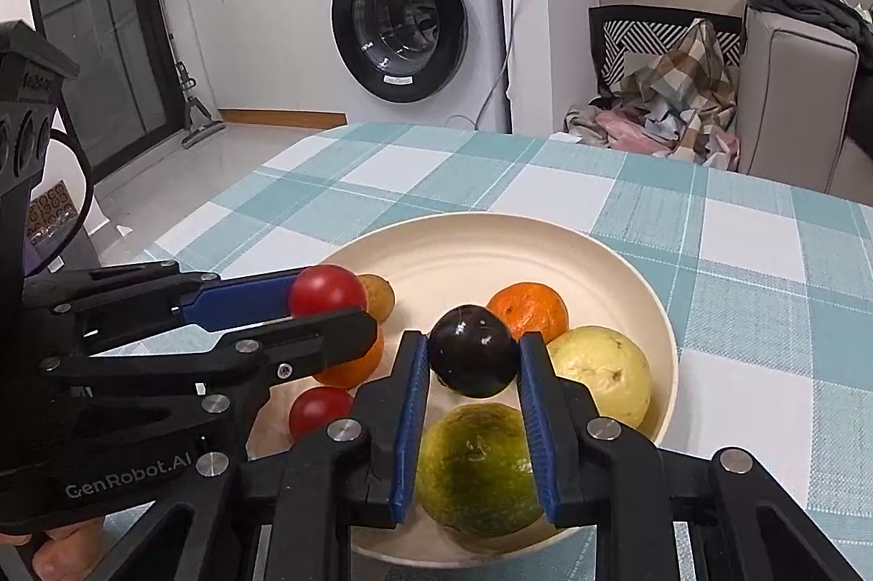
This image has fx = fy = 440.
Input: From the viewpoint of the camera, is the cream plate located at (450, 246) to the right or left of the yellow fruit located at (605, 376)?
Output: left
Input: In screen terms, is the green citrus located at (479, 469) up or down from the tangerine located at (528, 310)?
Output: down
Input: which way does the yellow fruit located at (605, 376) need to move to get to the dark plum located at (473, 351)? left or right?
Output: left
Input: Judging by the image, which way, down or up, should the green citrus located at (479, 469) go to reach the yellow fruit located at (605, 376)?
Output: up
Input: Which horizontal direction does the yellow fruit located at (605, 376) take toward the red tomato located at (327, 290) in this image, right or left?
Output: left
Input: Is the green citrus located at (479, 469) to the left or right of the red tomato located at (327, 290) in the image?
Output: right
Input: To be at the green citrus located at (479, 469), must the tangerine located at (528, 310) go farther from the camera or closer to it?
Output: closer
